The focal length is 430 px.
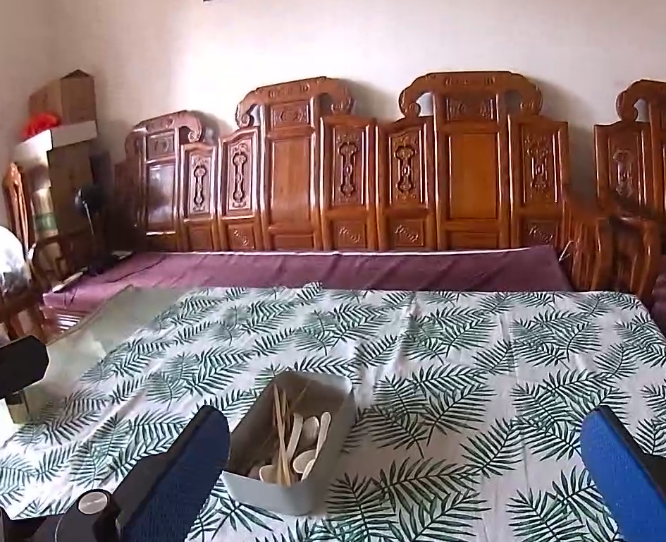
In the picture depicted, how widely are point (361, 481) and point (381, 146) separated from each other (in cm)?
131.4

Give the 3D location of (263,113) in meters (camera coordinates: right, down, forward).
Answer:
(-0.301, -0.647, 1.708)

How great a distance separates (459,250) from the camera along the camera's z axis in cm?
146.8

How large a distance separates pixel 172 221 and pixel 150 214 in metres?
0.16

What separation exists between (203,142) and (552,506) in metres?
1.88

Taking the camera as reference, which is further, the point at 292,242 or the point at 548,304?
the point at 292,242

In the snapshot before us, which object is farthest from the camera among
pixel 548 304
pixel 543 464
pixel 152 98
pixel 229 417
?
pixel 152 98

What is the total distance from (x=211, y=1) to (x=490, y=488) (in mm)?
2062

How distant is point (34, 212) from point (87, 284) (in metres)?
0.63

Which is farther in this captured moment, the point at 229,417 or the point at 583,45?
the point at 583,45

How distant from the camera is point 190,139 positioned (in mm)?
1860

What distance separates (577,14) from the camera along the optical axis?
1.19 metres

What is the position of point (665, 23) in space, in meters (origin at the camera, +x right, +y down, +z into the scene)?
(1.173, -0.959, 1.061)

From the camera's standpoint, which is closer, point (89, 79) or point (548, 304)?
point (548, 304)

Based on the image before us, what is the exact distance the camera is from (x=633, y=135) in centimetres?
122.1

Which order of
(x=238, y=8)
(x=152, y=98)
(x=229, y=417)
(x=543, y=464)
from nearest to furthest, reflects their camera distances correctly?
(x=543, y=464), (x=229, y=417), (x=238, y=8), (x=152, y=98)

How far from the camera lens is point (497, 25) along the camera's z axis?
1.32 metres

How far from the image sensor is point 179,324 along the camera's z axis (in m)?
0.94

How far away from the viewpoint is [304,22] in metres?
1.56

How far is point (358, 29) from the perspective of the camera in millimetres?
1502

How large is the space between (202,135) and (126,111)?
564mm

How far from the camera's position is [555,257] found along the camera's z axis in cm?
129.4

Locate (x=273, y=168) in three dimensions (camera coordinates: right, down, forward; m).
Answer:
(-0.248, -0.415, 1.730)
